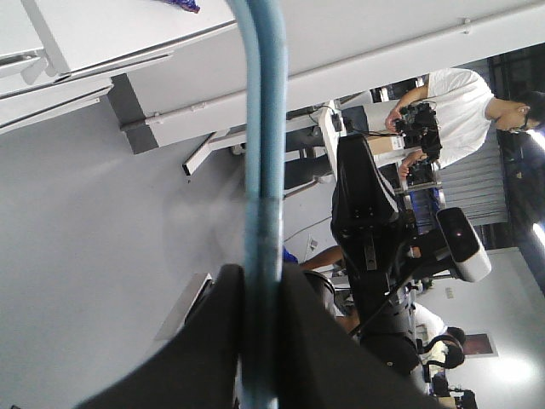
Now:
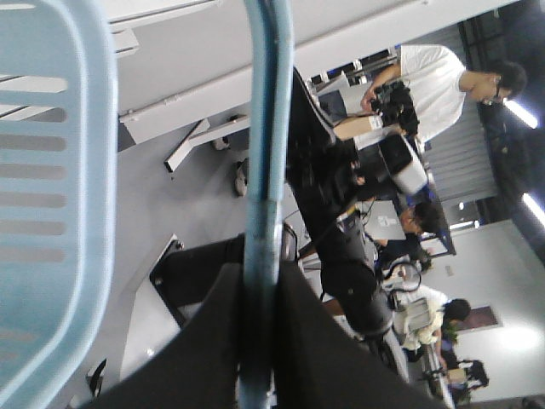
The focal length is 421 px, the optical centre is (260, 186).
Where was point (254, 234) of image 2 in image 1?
moved
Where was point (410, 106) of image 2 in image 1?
[434, 130]
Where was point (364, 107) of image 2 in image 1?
[388, 127]
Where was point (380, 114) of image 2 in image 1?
[403, 135]
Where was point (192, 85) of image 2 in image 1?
[220, 94]
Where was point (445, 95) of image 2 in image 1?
[471, 121]
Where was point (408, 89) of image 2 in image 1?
[434, 112]
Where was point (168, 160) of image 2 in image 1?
[186, 163]
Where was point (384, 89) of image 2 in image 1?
[410, 110]
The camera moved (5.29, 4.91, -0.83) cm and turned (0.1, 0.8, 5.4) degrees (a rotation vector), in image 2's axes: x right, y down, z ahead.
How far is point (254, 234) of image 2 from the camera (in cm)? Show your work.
Same point in image 1: it moved, so can't triangulate
Depth by eye ≈ 10.5 cm
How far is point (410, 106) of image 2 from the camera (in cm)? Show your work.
Same point in image 1: (434, 130)
Lens distortion: small
Without the rotation = (434, 130) rotated by (-0.1, -0.8, -5.4) degrees = (421, 115)
Disparity in x = 421 − 410 = 11 px
Pixels from centre = 421 − 260 = 161 px
Depth = (focal length × move right − pixels from centre × move ahead) / disparity = (421 × 5.29 − 161 × (-0.83)) / 11 = (2227.09 − (-133.63)) / 11 = 2360.72 / 11 = 214.6 cm
